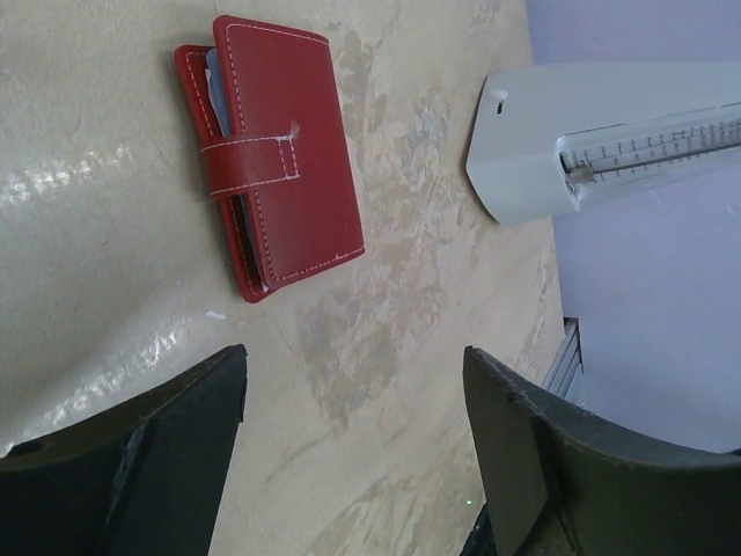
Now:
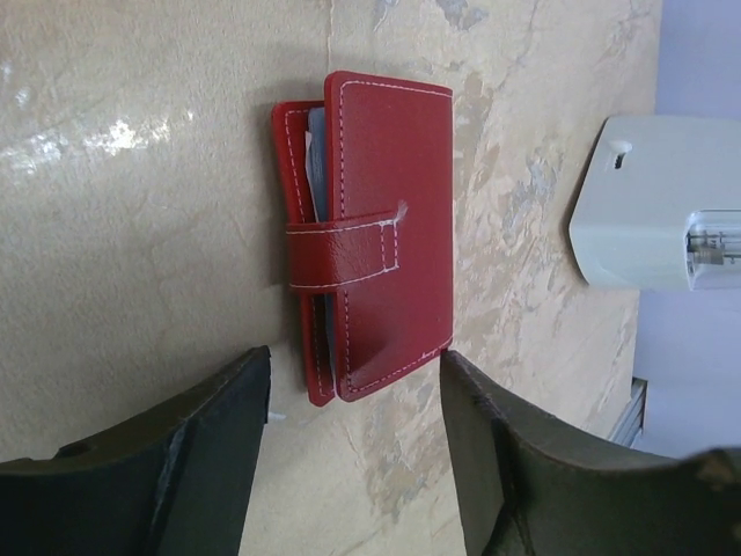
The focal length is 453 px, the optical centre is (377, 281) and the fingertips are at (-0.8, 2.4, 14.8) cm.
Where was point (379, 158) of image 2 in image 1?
[268, 86]
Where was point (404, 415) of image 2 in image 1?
[337, 327]
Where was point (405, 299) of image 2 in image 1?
[311, 206]
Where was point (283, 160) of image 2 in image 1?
[189, 92]
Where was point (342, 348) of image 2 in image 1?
[261, 242]
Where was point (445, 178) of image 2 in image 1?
[332, 109]
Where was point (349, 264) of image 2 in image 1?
[254, 170]
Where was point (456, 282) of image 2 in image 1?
[364, 207]
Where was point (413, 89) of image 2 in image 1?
[291, 34]
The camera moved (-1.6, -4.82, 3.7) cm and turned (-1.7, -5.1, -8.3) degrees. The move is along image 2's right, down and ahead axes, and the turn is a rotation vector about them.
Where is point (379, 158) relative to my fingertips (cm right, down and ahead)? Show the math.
Same point in image 1: (268, 86)
Lens distortion: small
Without the rotation = (268, 86) rotated by (1.7, 5.1, 8.3) degrees = (339, 62)
Parallax in y = 62 − 158 = -96 px
Pixels from centre = 62 − 281 = -219 px
Depth = (focal length × move down − pixels from centre × move ahead) / parallax = (453 × (-4.82) − (-219) × 3.7) / (-96) = (-2183.46 − (-810.3)) / (-96) = -1373.16 / (-96) = 14.3 cm
Right of the camera = (x − centre x) × depth / focal length = (379 − 377) × 14.3 / 453 = 0.1 cm
Down from the camera = (y − centre y) × depth / focal length = (158 − 281) × 14.3 / 453 = -3.9 cm
From the fingertips = (right, down, depth) − fingertips = (0.1, -3.9, 14.3) − (-0.8, 2.4, 14.8) = (0.9, -6.3, -0.5) cm
Would the fingertips close on that exact spot? no
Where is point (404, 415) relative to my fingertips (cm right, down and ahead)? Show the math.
Same point in image 1: (337, 327)
Lens distortion: small
Without the rotation = (337, 327) rotated by (1.7, 5.1, 8.3) degrees = (372, 310)
Parallax in y = 310 − 415 = -105 px
Pixels from centre = 310 − 281 = 29 px
Depth = (focal length × move down − pixels from centre × move ahead) / parallax = (453 × (-4.82) − 29 × 3.7) / (-105) = (-2183.46 − 107.3) / (-105) = -2290.76 / (-105) = 21.8 cm
Right of the camera = (x − centre x) × depth / focal length = (404 − 377) × 21.8 / 453 = 1.3 cm
Down from the camera = (y − centre y) × depth / focal length = (415 − 281) × 21.8 / 453 = 6.4 cm
From the fingertips = (right, down, depth) − fingertips = (1.3, 6.4, 21.8) − (-0.8, 2.4, 14.8) = (2.1, 4.0, 7.0) cm
Would the fingertips close on that exact spot? no
